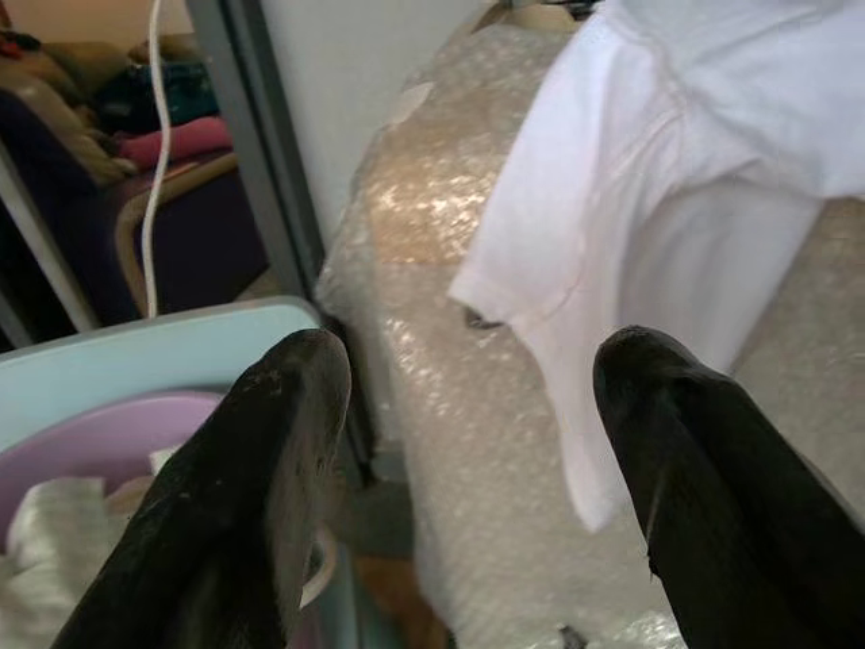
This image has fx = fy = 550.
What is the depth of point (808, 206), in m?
0.198
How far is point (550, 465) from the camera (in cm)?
29.9
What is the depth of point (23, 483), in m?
0.502
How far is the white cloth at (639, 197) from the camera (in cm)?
22.6
